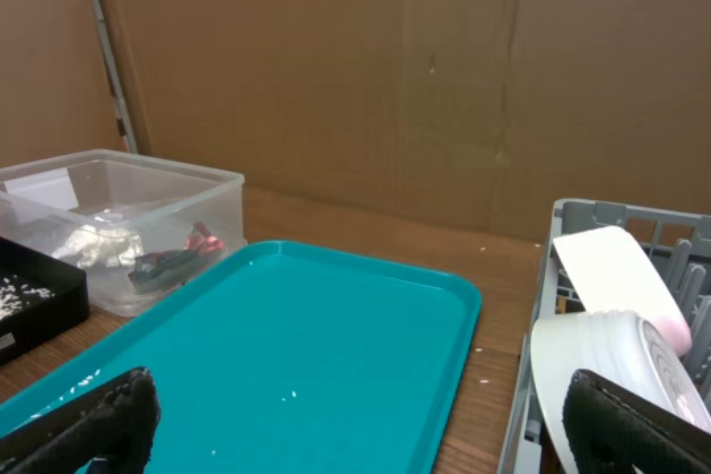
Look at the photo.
Q: Where does the black tray near column 8, row 337 sit laterally compared with the fingertips (centimeters)? Just the number. Use signs: + is right.
A: -31.0
Q: from the fingertips, is the teal serving tray near column 303, row 349 under 10 centimeters away
True or false?
A: False.
Q: How much approach distance remains between the fingertips and the black tray near column 8, row 337 (centimeters)? Just the number.
A: 22.7
